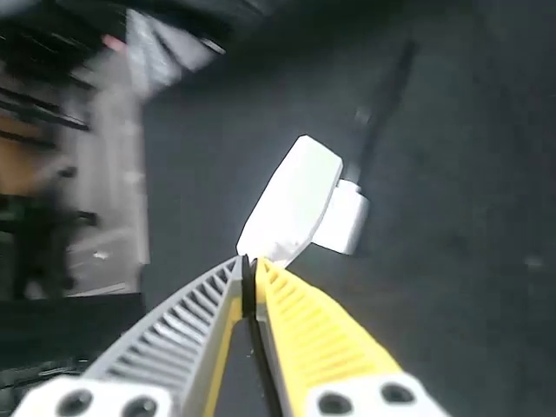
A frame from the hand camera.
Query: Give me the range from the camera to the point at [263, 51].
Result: 41.4 cm.
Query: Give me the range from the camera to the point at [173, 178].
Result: 47.5 cm.
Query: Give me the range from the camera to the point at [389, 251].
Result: 31.4 cm.
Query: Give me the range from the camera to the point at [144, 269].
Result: 48.7 cm.
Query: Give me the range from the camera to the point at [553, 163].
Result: 25.7 cm.
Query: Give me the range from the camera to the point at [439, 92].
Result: 30.5 cm.
